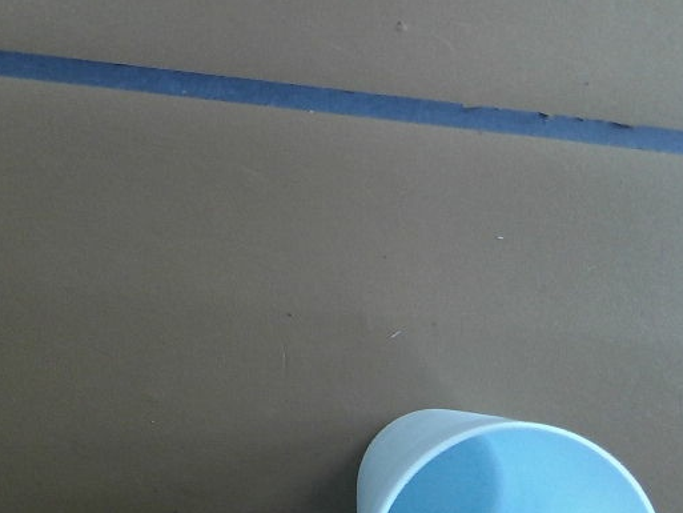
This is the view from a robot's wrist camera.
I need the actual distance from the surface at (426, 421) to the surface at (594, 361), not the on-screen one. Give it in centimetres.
7.7
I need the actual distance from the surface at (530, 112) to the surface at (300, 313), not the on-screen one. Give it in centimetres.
12.1
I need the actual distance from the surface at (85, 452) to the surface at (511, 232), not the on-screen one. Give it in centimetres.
18.1
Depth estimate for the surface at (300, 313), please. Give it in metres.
0.234
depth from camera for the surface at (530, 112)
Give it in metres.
0.251
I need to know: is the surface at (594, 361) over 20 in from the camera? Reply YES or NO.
NO
